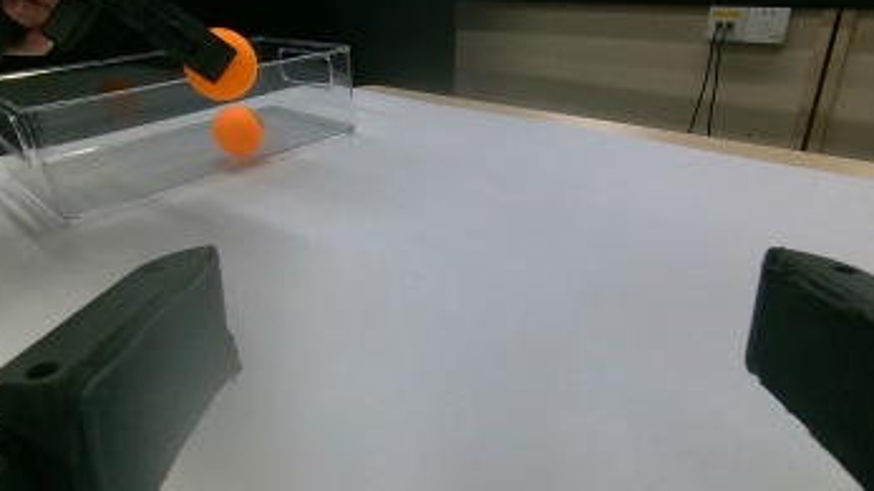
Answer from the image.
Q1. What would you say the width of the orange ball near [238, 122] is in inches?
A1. 1.5 in

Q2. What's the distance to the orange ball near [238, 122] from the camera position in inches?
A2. 16.4 in

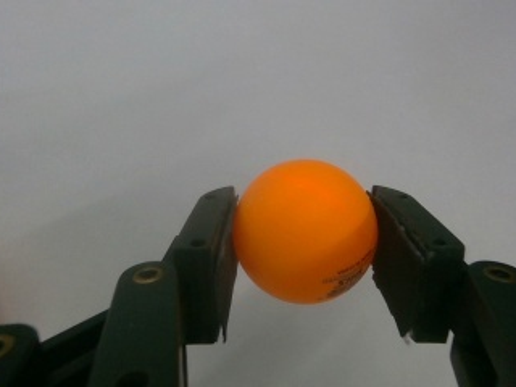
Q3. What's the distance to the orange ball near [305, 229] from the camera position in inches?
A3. 2.9 in

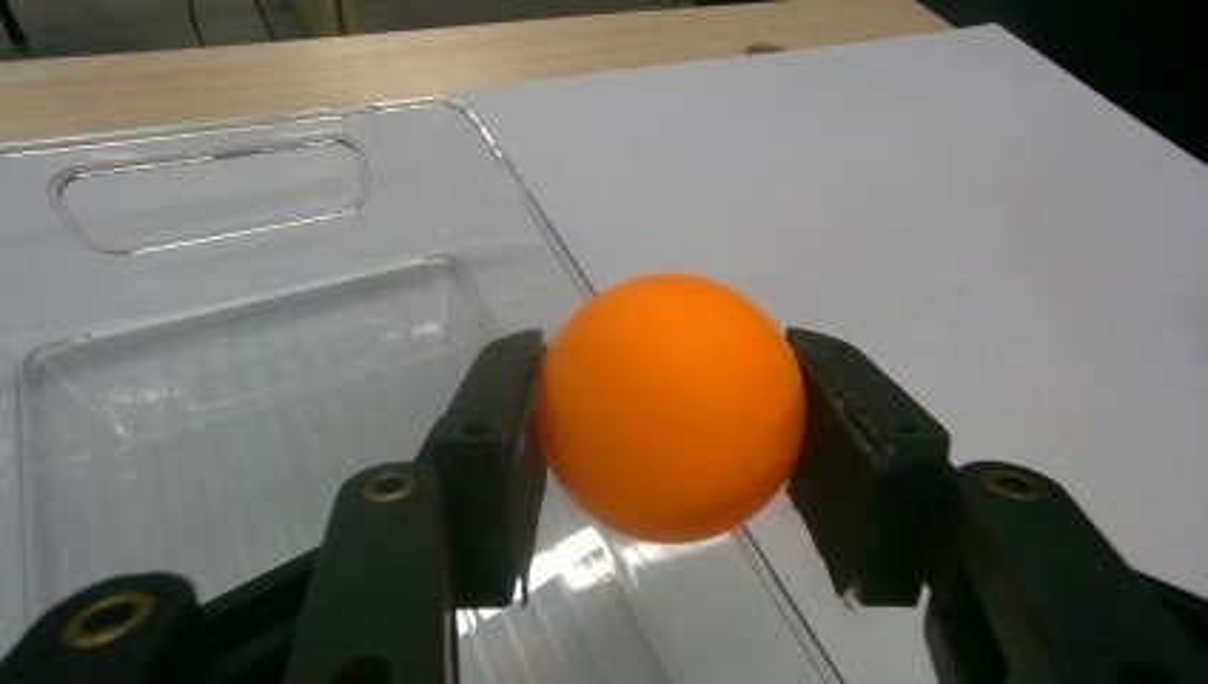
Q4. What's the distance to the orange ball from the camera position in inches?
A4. 2.8 in

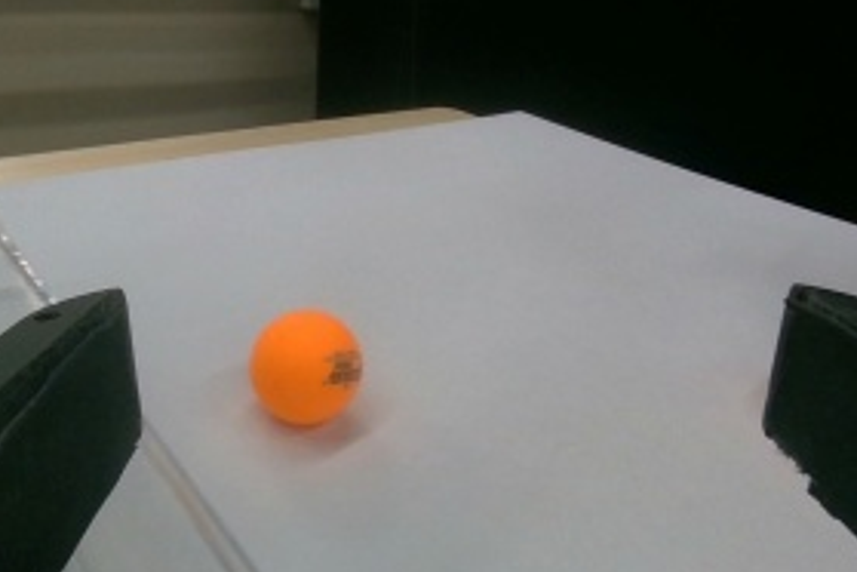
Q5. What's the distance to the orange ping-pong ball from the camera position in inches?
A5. 8.7 in

